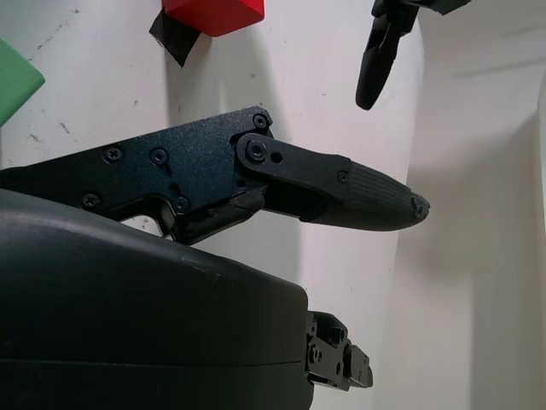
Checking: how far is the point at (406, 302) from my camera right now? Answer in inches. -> 30.0 inches
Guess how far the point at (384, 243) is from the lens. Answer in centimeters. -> 61.8 centimeters
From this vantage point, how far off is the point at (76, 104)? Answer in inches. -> 6.8 inches
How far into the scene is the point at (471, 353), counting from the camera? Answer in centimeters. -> 67.9 centimeters
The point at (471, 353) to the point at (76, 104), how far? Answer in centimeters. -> 79.2 centimeters
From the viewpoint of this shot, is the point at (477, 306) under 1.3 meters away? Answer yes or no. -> Yes
